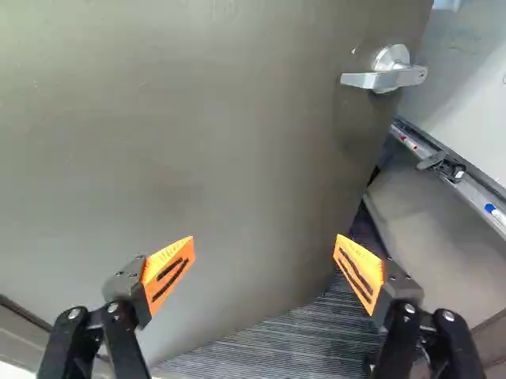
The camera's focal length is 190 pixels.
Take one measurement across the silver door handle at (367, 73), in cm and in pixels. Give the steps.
Real size ≈ 12.5 cm
Endpoints: (341, 80), (409, 64)
Size in the image = √((409 − 341)² + (80 − 64)²) = 70 px
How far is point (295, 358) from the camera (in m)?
0.792
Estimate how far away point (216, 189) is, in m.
0.386
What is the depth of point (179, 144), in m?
0.313
